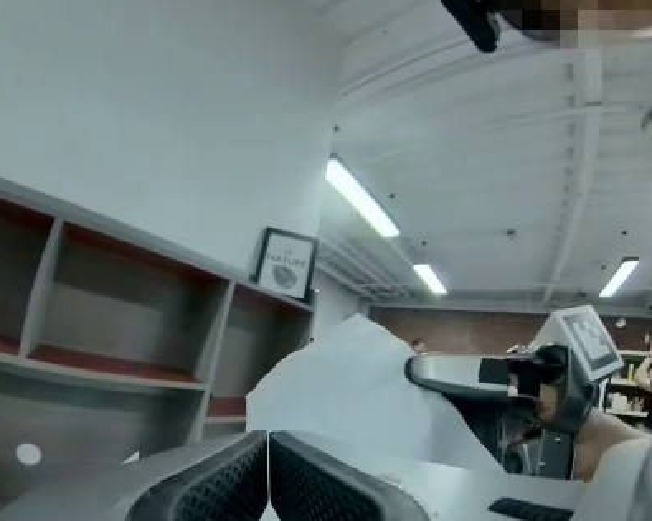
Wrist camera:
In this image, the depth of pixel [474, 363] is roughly 6.8 in.
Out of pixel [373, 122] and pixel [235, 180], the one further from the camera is pixel [373, 122].
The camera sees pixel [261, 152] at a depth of 28.4 in.
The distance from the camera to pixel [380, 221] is 95.7 in.
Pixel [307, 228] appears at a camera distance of 33.4 in.
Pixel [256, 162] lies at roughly 27.6 in from the camera.
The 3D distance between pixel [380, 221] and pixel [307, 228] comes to 66.9 in.
